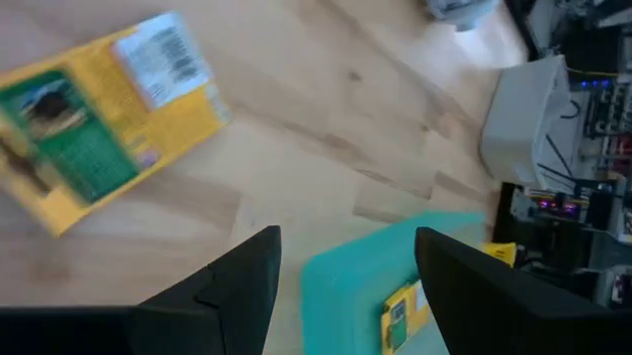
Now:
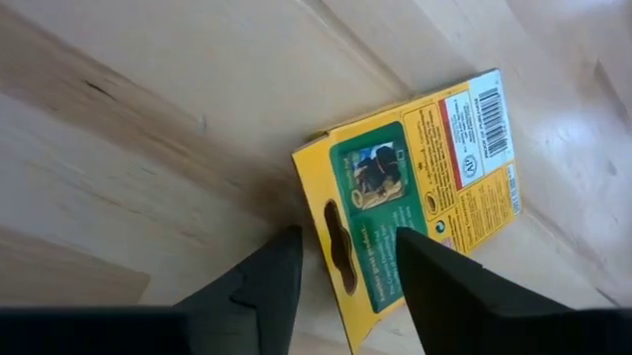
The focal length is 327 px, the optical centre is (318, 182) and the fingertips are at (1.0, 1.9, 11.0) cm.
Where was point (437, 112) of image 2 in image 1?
[103, 53]
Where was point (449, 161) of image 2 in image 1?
[132, 91]
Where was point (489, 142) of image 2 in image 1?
[177, 71]
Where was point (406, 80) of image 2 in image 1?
[71, 22]
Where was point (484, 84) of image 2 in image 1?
[159, 26]
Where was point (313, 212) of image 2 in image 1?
out of view
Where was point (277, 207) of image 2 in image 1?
out of view
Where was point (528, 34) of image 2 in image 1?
out of view
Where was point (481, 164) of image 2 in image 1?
[171, 89]
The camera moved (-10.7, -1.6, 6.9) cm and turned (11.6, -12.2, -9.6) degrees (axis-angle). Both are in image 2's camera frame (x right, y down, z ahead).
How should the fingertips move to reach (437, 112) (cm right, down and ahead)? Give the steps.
Same point in image 1: (103, 53)
Lens distortion: small
Without the rotation = (103, 53) rotated by (-11.6, 12.2, 9.6) degrees = (216, 110)
Disparity in x = 216 − 437 = -221 px
Pixels from centre = 216 − 318 = -102 px
Depth = (focal length × move right − pixels from centre × move ahead) / disparity = (327 × (-10.7) − (-102) × 6.9) / (-221) = (-3498.9 − (-703.8)) / (-221) = -2795.1 / (-221) = 12.6 cm
Right of the camera = (x − centre x) × depth / focal length = (437 − 318) × 12.6 / 327 = 4.6 cm
Down from the camera = (y − centre y) × depth / focal length = (112 − 182) × 12.6 / 327 = -2.7 cm
Offset = (right, down, depth) − fingertips = (4.6, -2.7, 12.6) − (1.0, 1.9, 11.0) = (3.6, -4.6, 1.6) cm
Would the fingertips close on that exact spot? no
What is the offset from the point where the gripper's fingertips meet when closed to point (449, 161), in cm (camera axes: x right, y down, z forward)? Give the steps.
Same point in image 1: (132, 91)
Lens distortion: small
Without the rotation = (132, 91) rotated by (-11.6, 12.2, 9.6) degrees = (230, 143)
Disparity in x = 230 − 449 = -219 px
Pixels from centre = 230 − 318 = -88 px
Depth = (focal length × move right − pixels from centre × move ahead) / disparity = (327 × (-10.7) − (-88) × 6.9) / (-219) = (-3498.9 − (-607.2)) / (-219) = -2891.7 / (-219) = 13.2 cm
Right of the camera = (x − centre x) × depth / focal length = (449 − 318) × 13.2 / 327 = 5.3 cm
Down from the camera = (y − centre y) × depth / focal length = (161 − 182) × 13.2 / 327 = -0.8 cm
Offset = (right, down, depth) − fingertips = (5.3, -0.8, 13.2) − (1.0, 1.9, 11.0) = (4.3, -2.7, 2.2) cm
Would the fingertips close on that exact spot? no
